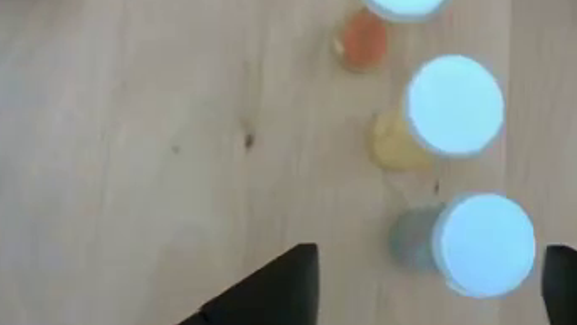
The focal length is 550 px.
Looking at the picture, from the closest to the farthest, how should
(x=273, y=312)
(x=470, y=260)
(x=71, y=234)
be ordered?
(x=273, y=312), (x=470, y=260), (x=71, y=234)

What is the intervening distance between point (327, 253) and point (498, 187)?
0.07 metres

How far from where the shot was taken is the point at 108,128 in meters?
0.19

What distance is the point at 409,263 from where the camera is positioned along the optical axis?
0.20m

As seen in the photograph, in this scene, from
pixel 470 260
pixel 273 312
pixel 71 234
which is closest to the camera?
pixel 273 312

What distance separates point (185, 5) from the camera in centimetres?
20.0

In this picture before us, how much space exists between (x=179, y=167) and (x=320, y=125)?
51 mm

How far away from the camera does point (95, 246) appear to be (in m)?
0.19

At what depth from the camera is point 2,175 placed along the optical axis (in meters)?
0.19

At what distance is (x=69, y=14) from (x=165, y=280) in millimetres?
94

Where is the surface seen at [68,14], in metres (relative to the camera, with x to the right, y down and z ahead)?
(-0.071, -0.049, 0.194)

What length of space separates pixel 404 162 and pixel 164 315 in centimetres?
9.5

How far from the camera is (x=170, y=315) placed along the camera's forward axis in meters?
0.19

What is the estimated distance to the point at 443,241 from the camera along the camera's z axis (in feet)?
0.45

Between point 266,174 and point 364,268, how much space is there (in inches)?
1.93

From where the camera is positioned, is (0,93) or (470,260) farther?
(0,93)

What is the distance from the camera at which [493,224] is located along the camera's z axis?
138mm

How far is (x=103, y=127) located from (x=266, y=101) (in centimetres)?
5.4

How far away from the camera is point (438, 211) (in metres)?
0.20

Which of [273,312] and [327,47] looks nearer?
[273,312]

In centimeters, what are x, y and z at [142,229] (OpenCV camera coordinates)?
(-4.7, 2.3, 19.0)

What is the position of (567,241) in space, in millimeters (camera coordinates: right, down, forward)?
(113, 32, 205)

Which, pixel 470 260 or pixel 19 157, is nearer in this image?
pixel 470 260
